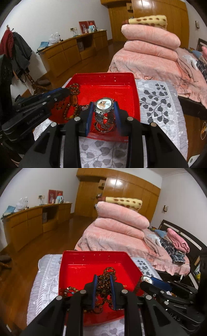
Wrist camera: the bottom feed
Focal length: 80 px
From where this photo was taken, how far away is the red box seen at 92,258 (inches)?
11.9 in
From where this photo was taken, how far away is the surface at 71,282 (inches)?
9.2 in
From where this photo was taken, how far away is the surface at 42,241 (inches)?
44.7 in
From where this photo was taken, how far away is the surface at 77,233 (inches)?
65.3 in
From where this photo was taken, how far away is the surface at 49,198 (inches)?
53.5 in
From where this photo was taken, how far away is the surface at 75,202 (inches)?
117.4 in
